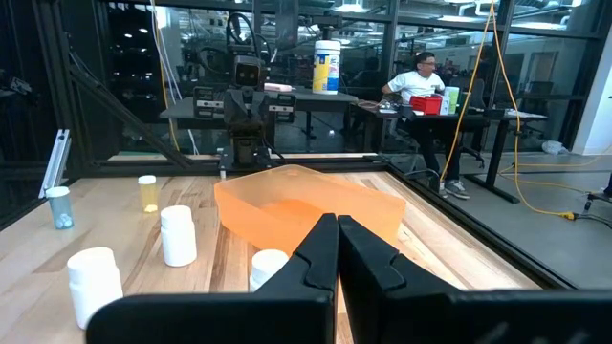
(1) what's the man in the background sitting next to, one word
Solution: Desk
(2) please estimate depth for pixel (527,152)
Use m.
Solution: 4.32 metres
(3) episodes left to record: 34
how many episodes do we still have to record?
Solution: There are 34 episodes left to record.
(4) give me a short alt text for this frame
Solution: Robot workbench with bottles and orange bin
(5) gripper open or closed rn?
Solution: Closed
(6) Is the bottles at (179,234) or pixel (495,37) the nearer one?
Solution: the bottles at (179,234)
